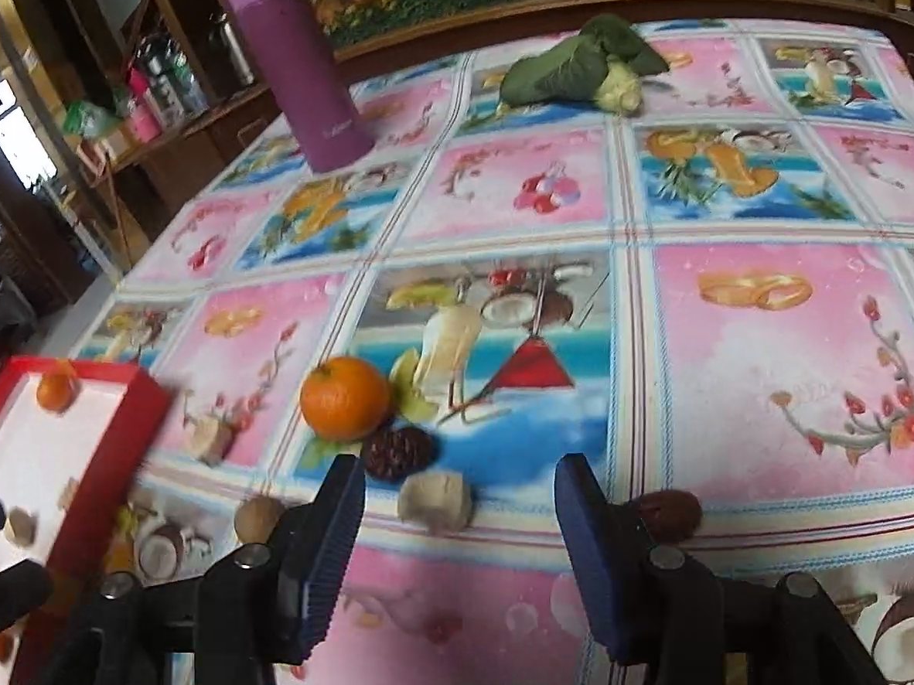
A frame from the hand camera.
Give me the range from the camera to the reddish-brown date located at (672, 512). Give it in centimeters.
12.3 centimeters
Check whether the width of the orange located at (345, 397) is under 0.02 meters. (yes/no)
no
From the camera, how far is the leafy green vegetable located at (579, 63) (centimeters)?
31.4 centimeters
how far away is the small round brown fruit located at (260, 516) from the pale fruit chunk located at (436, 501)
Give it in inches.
2.7 inches
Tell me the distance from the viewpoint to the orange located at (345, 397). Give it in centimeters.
17.3 centimeters
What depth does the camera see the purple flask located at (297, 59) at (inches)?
12.9 inches
